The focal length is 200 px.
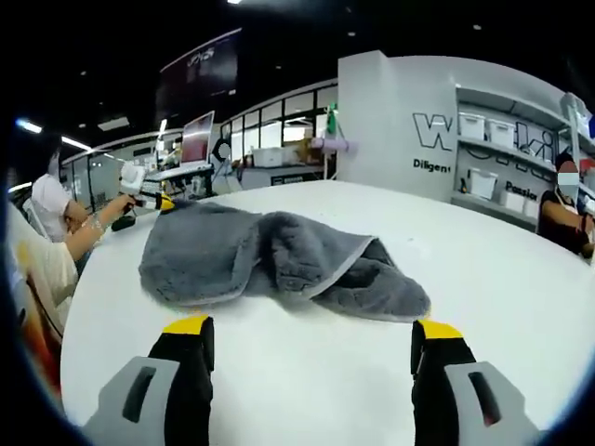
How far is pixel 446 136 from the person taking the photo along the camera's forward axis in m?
1.767

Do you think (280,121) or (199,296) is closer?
(199,296)

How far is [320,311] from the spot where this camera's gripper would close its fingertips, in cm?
7.1

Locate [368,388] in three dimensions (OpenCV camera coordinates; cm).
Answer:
(4.6, 11.8, 10.8)

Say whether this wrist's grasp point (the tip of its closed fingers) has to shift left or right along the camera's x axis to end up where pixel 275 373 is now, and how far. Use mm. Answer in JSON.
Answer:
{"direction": "left", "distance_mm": 36}

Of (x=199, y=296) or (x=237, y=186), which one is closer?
(x=199, y=296)

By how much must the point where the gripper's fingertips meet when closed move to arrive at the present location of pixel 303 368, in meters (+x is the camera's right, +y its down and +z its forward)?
(-0.015, 0.054, 0.002)

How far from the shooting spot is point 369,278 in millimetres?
195

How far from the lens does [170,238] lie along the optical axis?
0.311 meters

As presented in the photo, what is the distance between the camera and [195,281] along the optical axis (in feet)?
0.628

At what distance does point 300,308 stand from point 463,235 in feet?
1.487

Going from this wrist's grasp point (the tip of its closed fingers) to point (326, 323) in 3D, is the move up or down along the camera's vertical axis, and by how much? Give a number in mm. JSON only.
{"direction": "down", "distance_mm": 34}

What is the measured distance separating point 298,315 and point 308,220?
111 mm

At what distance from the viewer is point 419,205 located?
0.658 m

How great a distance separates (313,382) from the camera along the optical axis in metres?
0.117

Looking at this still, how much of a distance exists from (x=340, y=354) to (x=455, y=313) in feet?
0.480

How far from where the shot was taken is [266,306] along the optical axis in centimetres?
19.9

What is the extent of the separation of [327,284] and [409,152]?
2615mm

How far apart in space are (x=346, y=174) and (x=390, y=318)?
2793 millimetres

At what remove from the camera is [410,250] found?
0.321 m

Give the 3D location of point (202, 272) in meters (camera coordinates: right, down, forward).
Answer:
(-0.122, 0.047, 0.202)

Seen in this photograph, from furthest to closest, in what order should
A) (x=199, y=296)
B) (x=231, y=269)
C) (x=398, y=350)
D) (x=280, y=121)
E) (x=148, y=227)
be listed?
1. (x=280, y=121)
2. (x=148, y=227)
3. (x=231, y=269)
4. (x=199, y=296)
5. (x=398, y=350)

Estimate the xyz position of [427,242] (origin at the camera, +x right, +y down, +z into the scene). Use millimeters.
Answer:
(248, 21, 355)

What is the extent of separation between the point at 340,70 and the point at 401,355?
332.1 cm

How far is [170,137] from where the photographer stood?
13.823 ft

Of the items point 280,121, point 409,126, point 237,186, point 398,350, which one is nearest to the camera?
point 398,350
